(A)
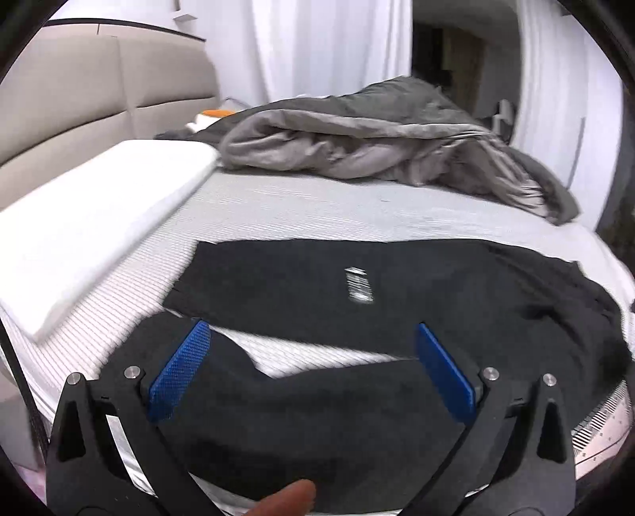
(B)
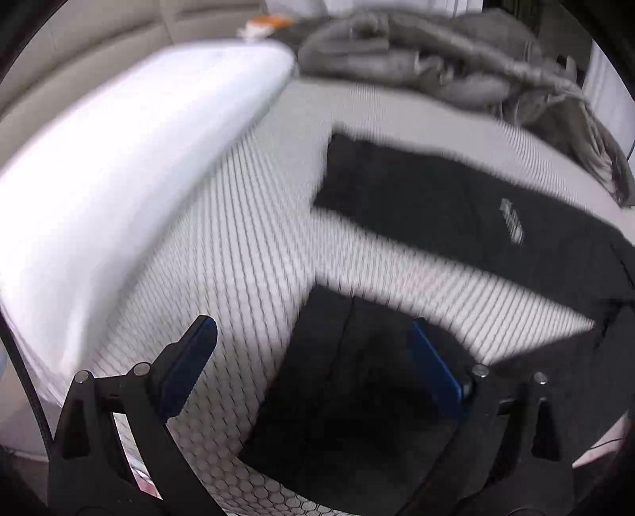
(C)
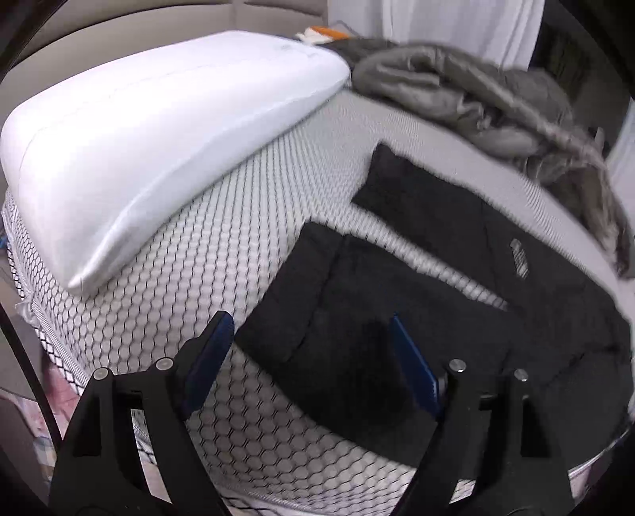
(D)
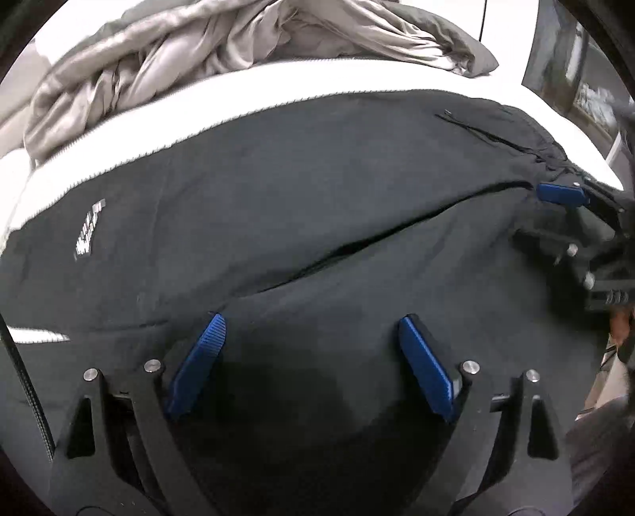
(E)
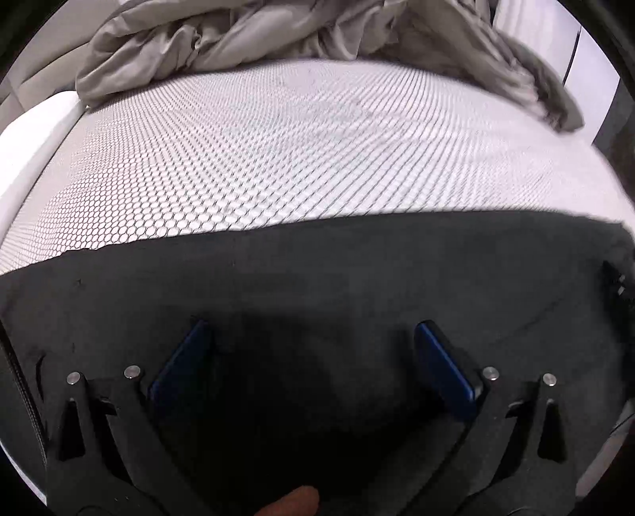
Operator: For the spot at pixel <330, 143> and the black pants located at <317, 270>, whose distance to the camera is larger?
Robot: the spot at pixel <330, 143>
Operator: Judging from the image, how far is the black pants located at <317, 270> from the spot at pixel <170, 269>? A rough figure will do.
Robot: 9 centimetres
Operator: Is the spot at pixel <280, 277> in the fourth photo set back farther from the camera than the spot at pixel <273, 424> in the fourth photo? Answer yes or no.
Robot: yes
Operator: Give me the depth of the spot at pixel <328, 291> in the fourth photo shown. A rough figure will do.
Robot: 13 centimetres
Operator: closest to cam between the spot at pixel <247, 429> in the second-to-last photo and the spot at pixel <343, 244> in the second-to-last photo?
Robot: the spot at pixel <247, 429> in the second-to-last photo
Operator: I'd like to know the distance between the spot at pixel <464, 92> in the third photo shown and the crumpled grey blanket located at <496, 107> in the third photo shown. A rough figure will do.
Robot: 10 centimetres
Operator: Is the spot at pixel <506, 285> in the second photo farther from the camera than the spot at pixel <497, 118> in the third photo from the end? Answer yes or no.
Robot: no
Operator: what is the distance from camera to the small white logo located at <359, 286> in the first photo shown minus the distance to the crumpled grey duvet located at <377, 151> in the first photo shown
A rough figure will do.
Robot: -34 centimetres
